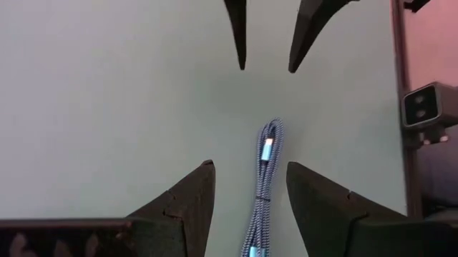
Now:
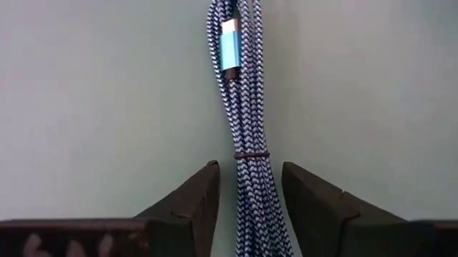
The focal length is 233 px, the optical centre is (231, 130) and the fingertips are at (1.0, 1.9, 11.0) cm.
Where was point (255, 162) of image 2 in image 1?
[263, 202]
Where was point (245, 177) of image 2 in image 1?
[257, 209]
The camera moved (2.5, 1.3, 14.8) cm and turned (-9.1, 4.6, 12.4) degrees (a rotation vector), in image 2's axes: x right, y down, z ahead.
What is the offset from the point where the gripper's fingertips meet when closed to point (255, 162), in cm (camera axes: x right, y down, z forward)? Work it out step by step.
Same point in image 1: (263, 202)
Lens distortion: small
Corrected for the turn = (263, 202) rotated by (9.1, -4.6, -12.4) degrees = (254, 157)
Shift in y = 157 − 162 = -5 px, too small to triangulate
Depth ≈ 9.8 cm
Right of the camera = (x − centre x) × depth / focal length = (255 − 231) × 9.8 / 233 = 1.0 cm
Down from the camera = (y − centre y) × depth / focal length = (162 − 130) × 9.8 / 233 = 1.3 cm
Offset = (right, down, depth) − fingertips = (1.0, 1.3, 9.8) − (1.0, 1.9, 11.0) = (0.0, -0.6, -1.2) cm
Would the fingertips close on that exact spot? yes
